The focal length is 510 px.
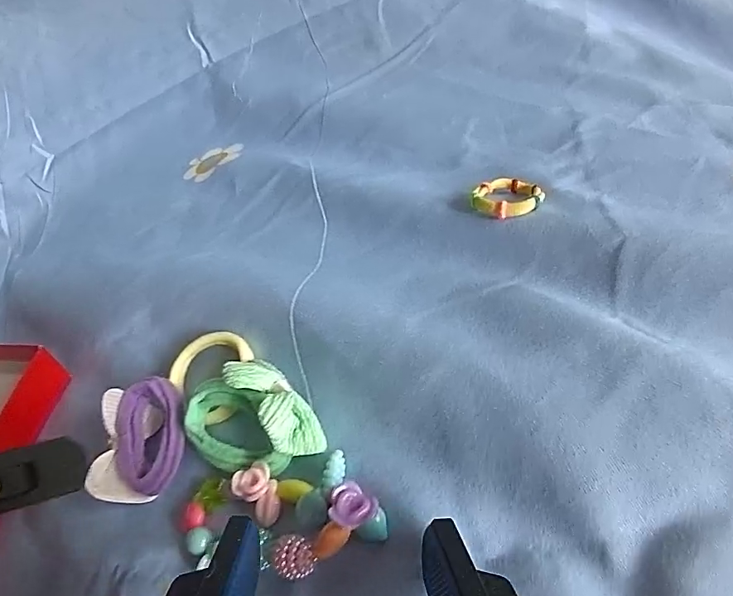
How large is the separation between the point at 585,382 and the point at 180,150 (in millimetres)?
347

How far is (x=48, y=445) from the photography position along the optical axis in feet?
0.449

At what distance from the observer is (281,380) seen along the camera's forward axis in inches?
6.34

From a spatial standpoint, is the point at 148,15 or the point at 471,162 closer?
the point at 471,162

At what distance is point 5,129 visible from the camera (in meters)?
0.413

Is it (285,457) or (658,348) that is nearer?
(658,348)

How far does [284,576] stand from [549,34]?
1.110 feet

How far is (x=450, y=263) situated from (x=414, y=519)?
93 millimetres

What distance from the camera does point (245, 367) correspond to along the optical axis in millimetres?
162

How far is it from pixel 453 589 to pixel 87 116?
487 millimetres

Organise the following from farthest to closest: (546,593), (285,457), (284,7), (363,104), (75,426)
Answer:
1. (284,7)
2. (363,104)
3. (75,426)
4. (285,457)
5. (546,593)

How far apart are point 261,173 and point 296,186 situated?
0.132 feet

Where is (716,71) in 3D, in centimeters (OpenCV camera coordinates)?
(22.4, -15.9, 24.9)

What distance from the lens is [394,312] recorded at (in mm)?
167

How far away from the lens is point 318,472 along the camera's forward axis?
144mm

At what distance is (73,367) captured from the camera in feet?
0.808

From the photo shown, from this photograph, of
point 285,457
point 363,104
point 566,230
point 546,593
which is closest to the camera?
point 546,593

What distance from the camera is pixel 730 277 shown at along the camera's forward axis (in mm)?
137

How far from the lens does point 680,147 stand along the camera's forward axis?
20.7 centimetres

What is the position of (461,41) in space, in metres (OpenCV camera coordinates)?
(0.065, -0.176, 0.312)

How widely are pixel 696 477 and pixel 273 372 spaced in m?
0.129

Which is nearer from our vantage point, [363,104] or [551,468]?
[551,468]

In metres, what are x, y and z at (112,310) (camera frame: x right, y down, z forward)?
(-0.133, 0.002, 0.245)
